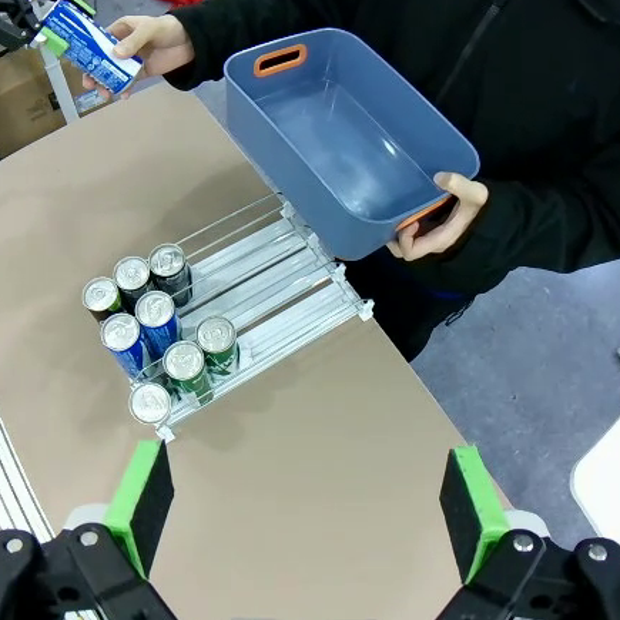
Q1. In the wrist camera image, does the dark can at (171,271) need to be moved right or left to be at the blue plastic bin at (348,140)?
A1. right

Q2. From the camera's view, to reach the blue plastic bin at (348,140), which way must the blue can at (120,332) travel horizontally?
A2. right

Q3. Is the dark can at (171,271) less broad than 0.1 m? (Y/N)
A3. Y

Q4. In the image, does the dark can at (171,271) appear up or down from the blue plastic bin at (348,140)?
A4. down

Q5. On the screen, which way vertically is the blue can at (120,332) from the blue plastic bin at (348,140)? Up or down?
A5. down

